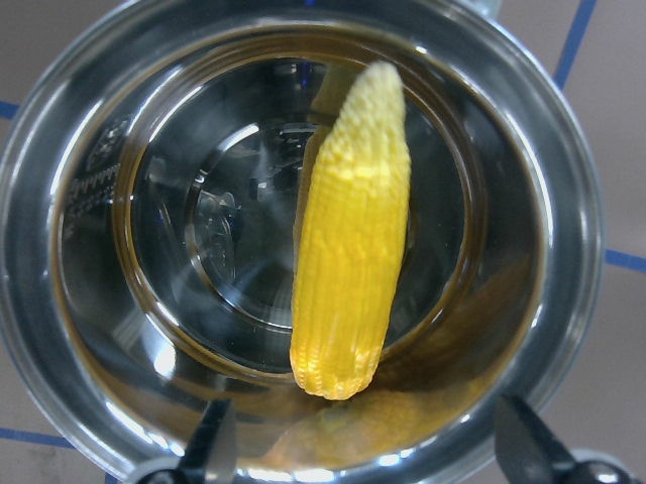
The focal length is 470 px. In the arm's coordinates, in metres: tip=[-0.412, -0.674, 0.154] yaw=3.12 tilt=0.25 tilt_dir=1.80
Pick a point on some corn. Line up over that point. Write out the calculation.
Corn: pixel (353, 232)
Going straight down, the gripper lands at: (344, 323)
Error right in the image ≈ 0.004 m
Error up in the image ≈ 0.046 m
Image right, in the arm's axes = (cos(yaw), sin(yaw)) = (cos(3.12), sin(3.12)) = (-1.000, 0.022)
Image up, in the arm's axes = (-sin(yaw), cos(yaw)) = (-0.022, -1.000)
Move = error right * image right + error up * image up = 0.004 * (-1.000, 0.022) + 0.046 * (-0.022, -1.000) = (-0.005, -0.046) m
New position = tip + move = (-0.412, -0.674) + (-0.005, -0.046) = (-0.417, -0.720) m
Length of the move = sqrt((-0.005)^2 + (-0.046)^2) = 0.046 m
Lined up to begin with (within 0.02 m)? 0.046 >= 0.02, so no
